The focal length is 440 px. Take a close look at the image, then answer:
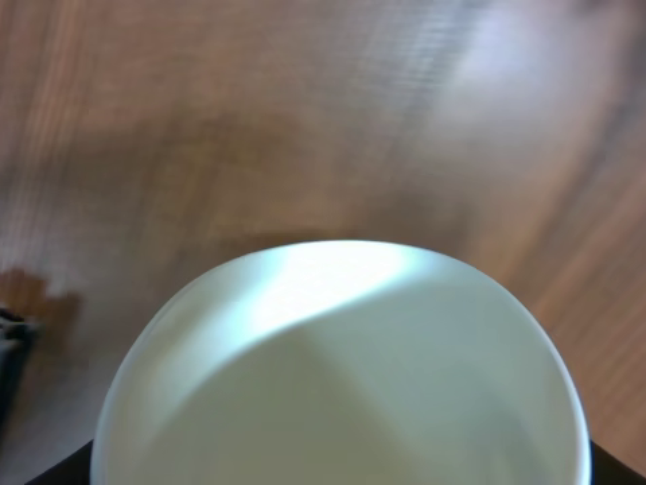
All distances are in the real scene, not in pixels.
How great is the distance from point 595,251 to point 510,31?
0.086 meters

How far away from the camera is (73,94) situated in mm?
143

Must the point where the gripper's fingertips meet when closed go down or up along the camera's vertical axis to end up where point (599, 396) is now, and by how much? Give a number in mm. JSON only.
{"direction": "down", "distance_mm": 31}

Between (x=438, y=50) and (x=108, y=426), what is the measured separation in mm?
135

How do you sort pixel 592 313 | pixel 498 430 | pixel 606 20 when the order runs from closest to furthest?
pixel 498 430
pixel 606 20
pixel 592 313

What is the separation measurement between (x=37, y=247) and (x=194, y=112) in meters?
0.073

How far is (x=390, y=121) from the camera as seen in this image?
14.6 cm

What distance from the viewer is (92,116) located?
145 mm

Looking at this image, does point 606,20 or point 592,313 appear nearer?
point 606,20

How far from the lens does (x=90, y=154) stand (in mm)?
148

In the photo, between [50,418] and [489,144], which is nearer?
[489,144]

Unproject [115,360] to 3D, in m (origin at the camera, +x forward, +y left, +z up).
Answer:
(0.168, 0.078, -0.044)

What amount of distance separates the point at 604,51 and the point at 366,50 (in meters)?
0.080

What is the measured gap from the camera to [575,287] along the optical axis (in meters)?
0.162

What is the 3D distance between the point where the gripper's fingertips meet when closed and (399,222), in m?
0.076

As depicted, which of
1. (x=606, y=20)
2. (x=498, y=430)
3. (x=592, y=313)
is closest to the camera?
(x=498, y=430)

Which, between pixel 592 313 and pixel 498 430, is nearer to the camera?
pixel 498 430

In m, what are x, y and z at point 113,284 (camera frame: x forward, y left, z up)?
(0.160, 0.075, -0.015)

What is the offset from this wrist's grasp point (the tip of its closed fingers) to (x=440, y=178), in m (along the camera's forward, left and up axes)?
(0.056, -0.037, 0.056)

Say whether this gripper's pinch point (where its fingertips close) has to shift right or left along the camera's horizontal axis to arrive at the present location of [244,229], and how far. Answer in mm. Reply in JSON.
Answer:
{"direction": "left", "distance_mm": 32}

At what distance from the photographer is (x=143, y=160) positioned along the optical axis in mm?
149

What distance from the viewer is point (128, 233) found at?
0.155 m

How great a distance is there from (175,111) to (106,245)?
0.174 feet

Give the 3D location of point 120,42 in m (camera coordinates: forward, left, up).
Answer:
(0.139, 0.063, 0.062)

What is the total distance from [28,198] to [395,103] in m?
0.127

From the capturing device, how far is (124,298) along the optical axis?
0.162 metres

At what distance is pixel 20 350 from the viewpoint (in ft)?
0.526
